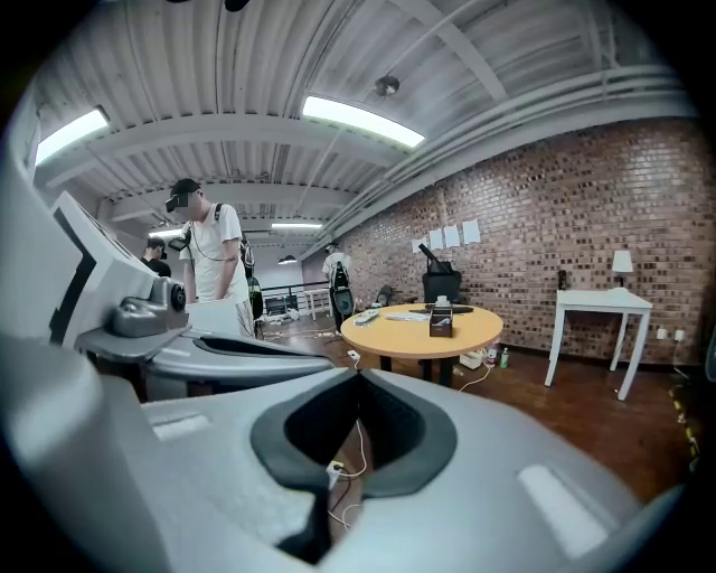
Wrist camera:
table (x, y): <403, 338>
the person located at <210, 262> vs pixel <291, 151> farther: Pixel <291, 151>
